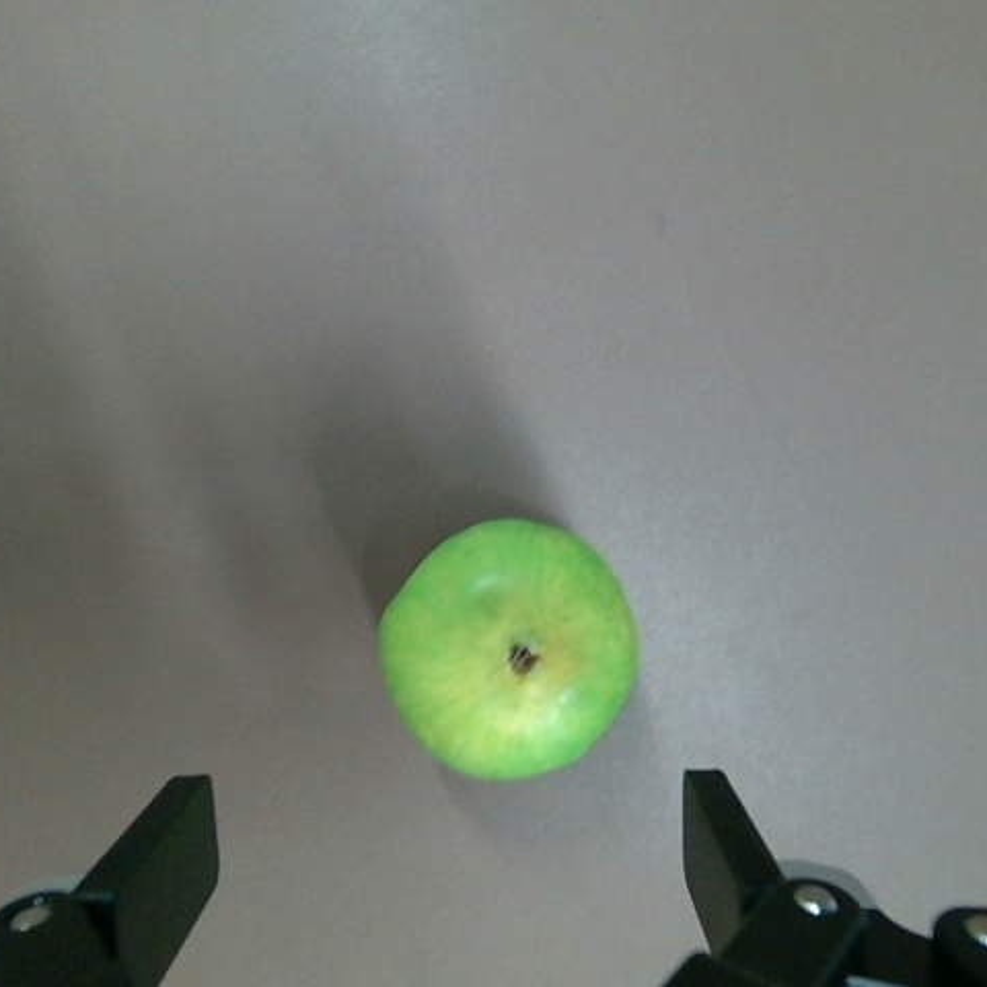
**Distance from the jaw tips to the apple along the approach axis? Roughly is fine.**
Around 2 inches forward.

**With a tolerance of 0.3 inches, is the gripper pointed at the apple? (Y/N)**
N

